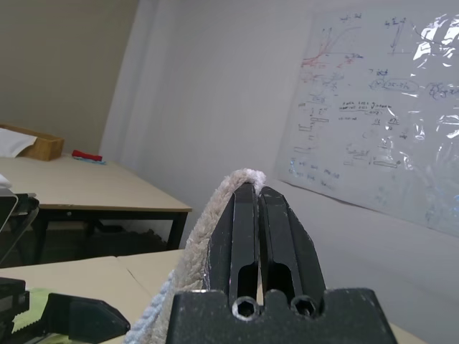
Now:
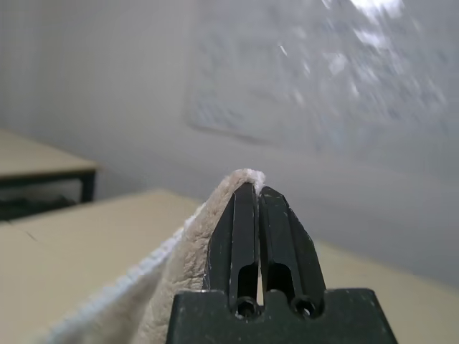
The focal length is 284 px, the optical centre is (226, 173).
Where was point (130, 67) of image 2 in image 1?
[230, 121]
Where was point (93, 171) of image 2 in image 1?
[185, 213]
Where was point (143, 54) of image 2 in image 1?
[244, 110]
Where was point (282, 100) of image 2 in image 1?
[387, 166]
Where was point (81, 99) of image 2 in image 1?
[182, 146]
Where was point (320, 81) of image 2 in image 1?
[436, 149]
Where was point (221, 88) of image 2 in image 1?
[318, 147]
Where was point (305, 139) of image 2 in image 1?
[414, 211]
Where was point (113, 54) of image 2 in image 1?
[217, 108]
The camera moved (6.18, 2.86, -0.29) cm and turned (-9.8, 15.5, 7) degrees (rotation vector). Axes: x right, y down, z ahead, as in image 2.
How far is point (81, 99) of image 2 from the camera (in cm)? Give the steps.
Same point in image 1: (182, 146)
Lens distortion: small
Corrected for the turn = (182, 146) rotated by (9.8, -15.5, -7) degrees = (88, 102)
Shift in x = 88 - 81 = 7 px, too small to triangulate
Depth by eye ≈ 185.5 cm
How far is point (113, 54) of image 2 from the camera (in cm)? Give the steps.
Same point in image 1: (217, 108)
Lens distortion: small
Corrected for the turn = (217, 108) rotated by (9.8, -15.5, -7) degrees = (122, 56)
Shift in x = 122 - 113 = 9 px, too small to triangulate
Depth by eye ≈ 171.3 cm
